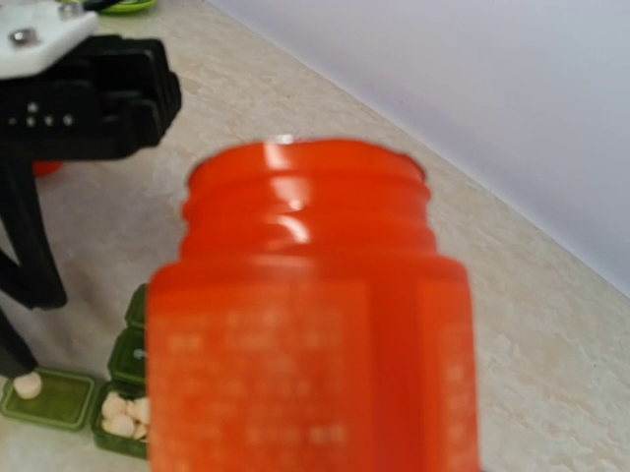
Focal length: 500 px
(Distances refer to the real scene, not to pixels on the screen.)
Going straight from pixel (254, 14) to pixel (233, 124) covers 311mm.
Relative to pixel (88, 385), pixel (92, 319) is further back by 47mm.
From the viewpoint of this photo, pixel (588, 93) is 468mm away.
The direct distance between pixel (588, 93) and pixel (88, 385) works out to 511mm.
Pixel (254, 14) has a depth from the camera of 681mm.
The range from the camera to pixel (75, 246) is 292mm.
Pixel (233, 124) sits 456mm from the camera.
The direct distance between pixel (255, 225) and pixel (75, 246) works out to 266mm.
